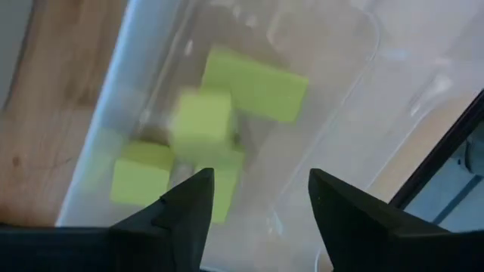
Relative to the hand, does the yellow-green cube at pixel (144, 165) fall on the left or right?
Answer:
left
Along the approach vector, what's the offset from the TCP to the yellow-green cube at pixel (144, 165) in inches? Round it. Number only.
Answer:
1
